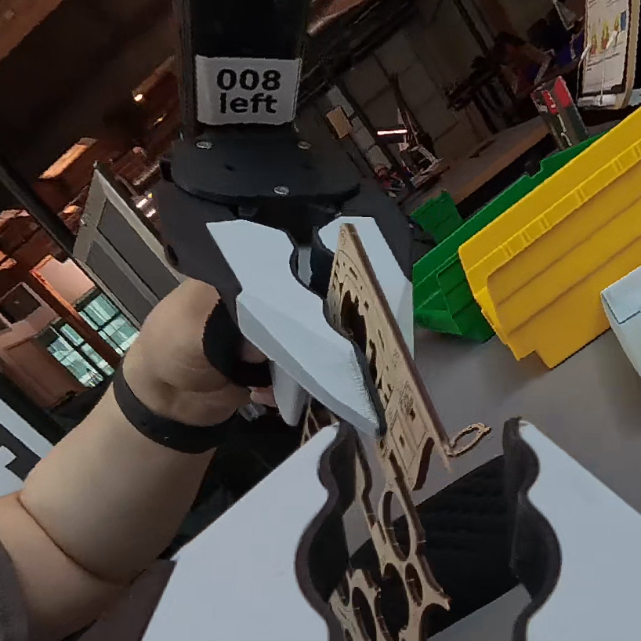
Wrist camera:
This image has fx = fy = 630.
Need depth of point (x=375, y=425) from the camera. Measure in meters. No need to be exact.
0.18
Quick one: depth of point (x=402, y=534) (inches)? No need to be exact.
16
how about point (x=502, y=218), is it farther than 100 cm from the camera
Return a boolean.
false
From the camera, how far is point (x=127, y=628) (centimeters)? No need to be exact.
8
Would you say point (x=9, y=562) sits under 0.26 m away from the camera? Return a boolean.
false
